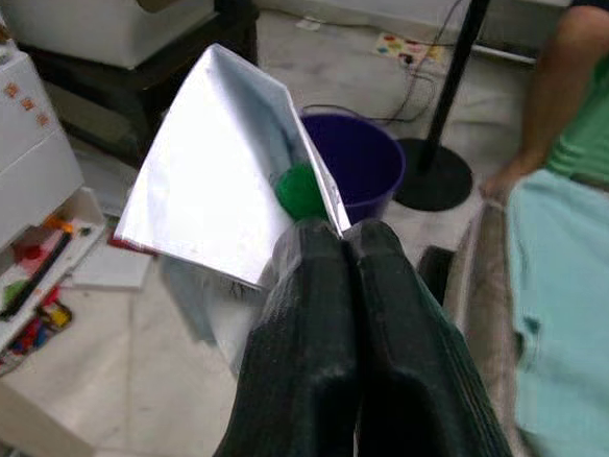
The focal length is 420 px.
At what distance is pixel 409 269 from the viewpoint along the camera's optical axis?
72 millimetres

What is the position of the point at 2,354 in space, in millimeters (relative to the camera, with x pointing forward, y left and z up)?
(802, 573, -239)

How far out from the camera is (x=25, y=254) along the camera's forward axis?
0.89 meters

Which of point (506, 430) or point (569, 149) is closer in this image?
point (506, 430)

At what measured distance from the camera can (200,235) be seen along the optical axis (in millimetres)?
107

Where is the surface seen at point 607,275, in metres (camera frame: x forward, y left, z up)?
(0.488, -0.350, -0.055)

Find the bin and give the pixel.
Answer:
(371, 159)

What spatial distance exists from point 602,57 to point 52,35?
1070 millimetres

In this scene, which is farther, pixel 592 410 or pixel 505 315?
pixel 505 315

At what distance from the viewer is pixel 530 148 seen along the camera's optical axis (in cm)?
110.4

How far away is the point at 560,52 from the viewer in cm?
86.5

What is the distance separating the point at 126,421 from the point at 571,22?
3.803 feet

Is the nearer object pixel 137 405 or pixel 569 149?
pixel 137 405

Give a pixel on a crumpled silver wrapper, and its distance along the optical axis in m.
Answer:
(219,176), 0.115 m

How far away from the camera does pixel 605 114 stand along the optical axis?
40.29 inches

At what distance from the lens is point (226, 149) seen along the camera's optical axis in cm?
11.8

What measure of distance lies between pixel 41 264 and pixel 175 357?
0.35 m

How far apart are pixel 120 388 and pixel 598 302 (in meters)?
0.79

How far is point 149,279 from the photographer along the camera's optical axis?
3.153 feet
